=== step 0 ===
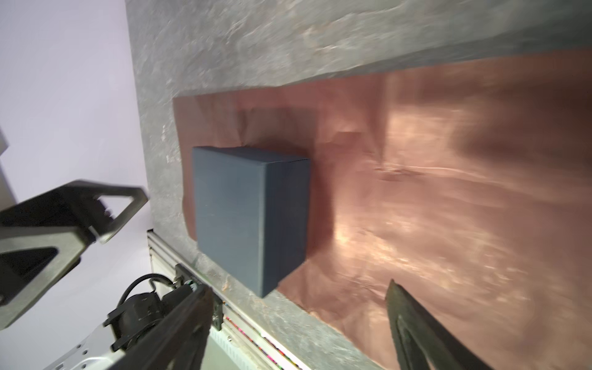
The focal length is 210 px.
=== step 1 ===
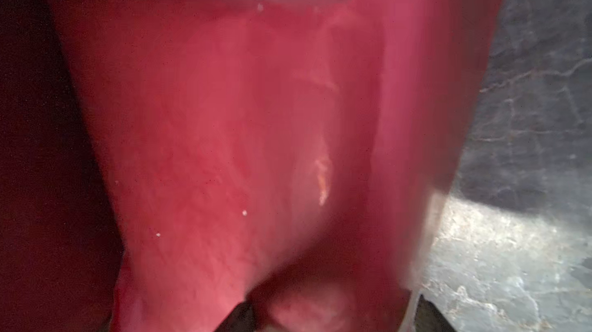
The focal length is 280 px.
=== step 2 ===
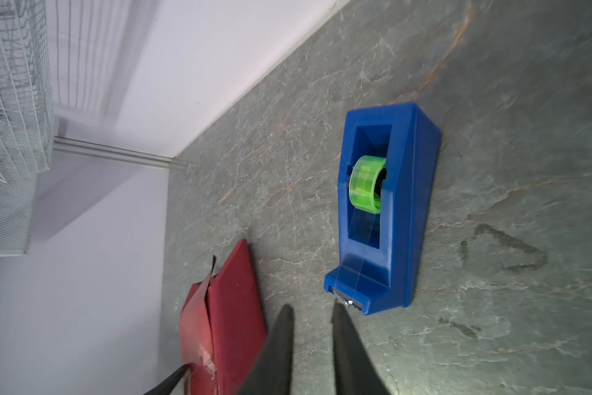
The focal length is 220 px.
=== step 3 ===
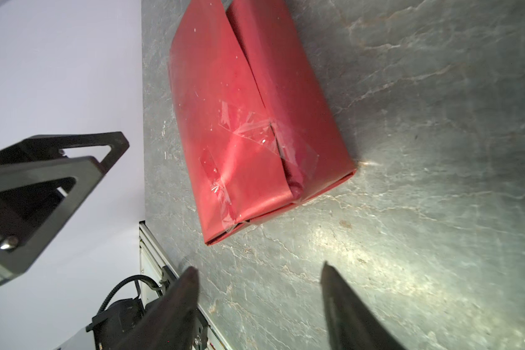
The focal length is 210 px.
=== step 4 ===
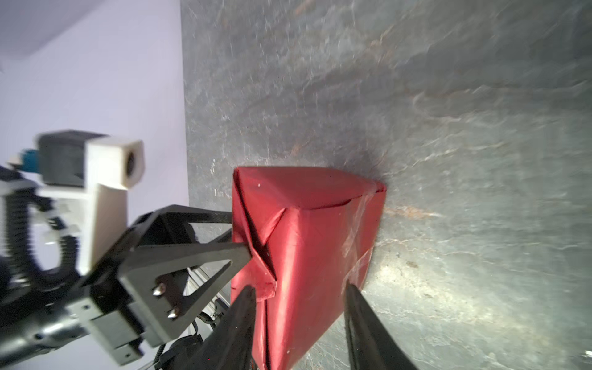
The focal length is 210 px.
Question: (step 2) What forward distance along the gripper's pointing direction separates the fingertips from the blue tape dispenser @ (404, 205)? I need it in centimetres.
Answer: Roughly 7.8 centimeters ahead of the tips.

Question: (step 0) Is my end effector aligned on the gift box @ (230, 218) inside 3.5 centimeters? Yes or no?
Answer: No.

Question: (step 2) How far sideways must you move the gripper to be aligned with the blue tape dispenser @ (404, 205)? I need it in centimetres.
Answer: It comes to 6.8 centimeters to the right.

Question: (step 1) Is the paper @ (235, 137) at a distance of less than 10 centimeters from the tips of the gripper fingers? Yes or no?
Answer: Yes.

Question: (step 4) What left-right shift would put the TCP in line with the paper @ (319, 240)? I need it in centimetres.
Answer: Roughly 1.6 centimeters to the right.

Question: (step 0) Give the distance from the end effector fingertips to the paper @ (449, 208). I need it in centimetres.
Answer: 14.2 centimeters, roughly.

